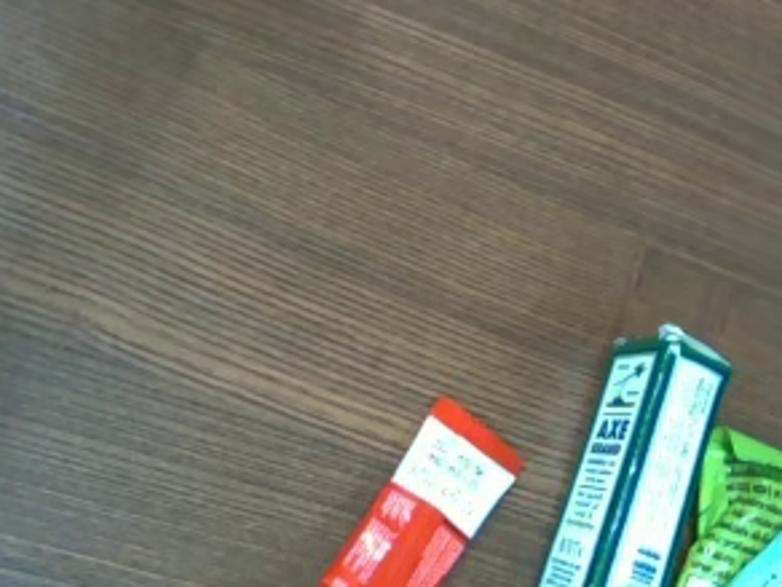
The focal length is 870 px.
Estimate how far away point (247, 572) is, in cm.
25.5
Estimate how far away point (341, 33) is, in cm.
28.2
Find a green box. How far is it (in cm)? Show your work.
Position in the image: (630, 515)
Endpoints: (576, 472), (693, 511)
Size in pixels = sqrt((693 - 576)^2 + (511 - 472)^2) = 123 px
True size: about 3.6 cm
Distance = focal length * true size / size in pixels = 870 * 3.6 / 123 = 25.5 cm
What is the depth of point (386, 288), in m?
0.276
